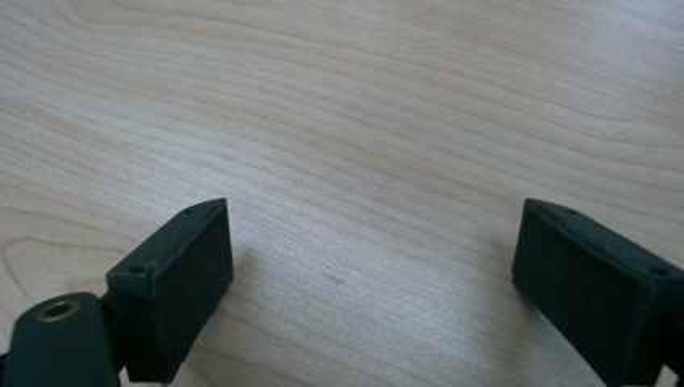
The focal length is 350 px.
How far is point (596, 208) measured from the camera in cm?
11.3

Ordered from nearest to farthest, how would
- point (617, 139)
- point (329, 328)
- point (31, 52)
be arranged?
1. point (329, 328)
2. point (617, 139)
3. point (31, 52)

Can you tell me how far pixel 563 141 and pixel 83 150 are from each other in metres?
0.172

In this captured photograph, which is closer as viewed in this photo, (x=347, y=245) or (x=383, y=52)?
(x=347, y=245)

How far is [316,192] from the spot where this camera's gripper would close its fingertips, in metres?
0.019

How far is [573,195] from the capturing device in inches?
4.51

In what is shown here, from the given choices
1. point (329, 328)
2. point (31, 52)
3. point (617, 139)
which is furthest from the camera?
point (31, 52)

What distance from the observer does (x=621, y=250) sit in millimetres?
63

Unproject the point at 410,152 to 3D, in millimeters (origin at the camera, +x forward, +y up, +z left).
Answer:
(123, 14, -24)

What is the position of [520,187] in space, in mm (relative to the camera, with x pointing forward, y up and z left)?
(116, 2, -59)

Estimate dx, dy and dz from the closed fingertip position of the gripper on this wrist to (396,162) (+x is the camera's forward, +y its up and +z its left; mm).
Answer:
(9, 17, -10)

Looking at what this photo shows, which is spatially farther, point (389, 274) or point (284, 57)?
point (284, 57)

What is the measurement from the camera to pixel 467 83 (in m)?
0.138

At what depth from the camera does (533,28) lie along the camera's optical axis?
152 mm

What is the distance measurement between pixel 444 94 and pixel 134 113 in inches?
4.66

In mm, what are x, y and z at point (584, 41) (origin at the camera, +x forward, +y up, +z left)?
(148, 65, -104)

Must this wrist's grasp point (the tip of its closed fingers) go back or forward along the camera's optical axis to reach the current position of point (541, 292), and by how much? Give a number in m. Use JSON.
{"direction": "back", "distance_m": 0.034}

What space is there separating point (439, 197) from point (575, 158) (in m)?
0.051

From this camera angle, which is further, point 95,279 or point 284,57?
point 284,57

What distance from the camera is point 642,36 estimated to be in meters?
0.149

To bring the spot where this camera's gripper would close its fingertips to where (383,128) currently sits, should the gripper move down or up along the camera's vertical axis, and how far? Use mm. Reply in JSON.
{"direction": "up", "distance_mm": 30}

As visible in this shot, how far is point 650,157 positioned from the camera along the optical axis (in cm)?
12.1

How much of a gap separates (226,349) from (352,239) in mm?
47

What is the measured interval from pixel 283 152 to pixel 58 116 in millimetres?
88

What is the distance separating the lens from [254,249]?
107mm

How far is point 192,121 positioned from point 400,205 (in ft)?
0.270

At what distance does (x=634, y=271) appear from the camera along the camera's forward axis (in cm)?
5.7
